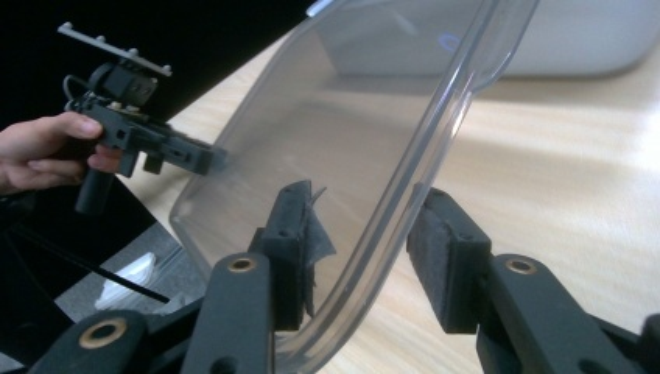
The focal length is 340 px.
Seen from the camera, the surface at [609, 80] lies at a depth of 227 millimeters.
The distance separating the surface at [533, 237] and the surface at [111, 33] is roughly 1270 millimeters.
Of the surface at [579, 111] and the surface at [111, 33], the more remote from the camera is the surface at [111, 33].
